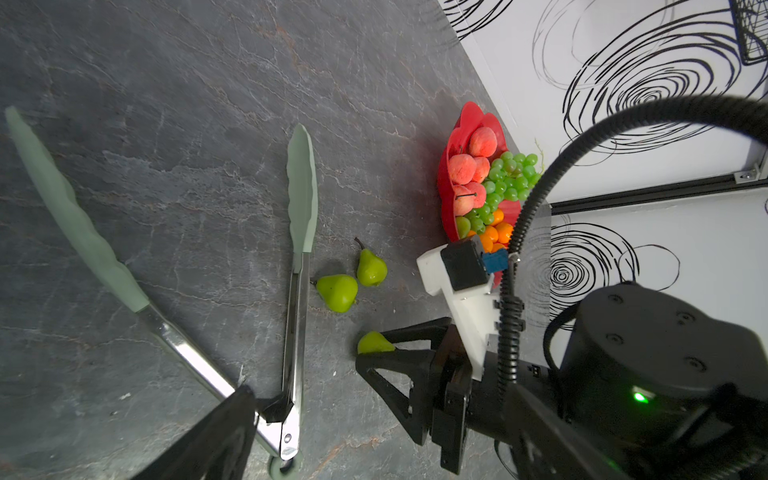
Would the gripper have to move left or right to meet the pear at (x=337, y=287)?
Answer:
Left, that's it.
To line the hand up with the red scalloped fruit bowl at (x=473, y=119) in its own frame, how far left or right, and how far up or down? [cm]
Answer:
Go 13.7 cm to the right and 6.1 cm up.
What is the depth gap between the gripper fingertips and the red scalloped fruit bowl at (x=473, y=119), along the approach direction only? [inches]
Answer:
About 14.5 in along the axis.
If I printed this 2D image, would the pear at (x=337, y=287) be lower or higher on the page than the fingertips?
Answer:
In the 2D image, the pear at (x=337, y=287) appears higher than the fingertips.
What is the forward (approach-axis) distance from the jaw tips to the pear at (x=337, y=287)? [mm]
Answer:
Something like 120 mm.
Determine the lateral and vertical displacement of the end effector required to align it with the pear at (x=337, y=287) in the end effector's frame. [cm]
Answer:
The sideways and vertical offset from the gripper's axis to the pear at (x=337, y=287) is 3.6 cm to the left and 4.3 cm down.
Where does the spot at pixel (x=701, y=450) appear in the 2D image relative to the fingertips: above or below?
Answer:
The spot at pixel (x=701, y=450) appears below the fingertips in the 2D image.
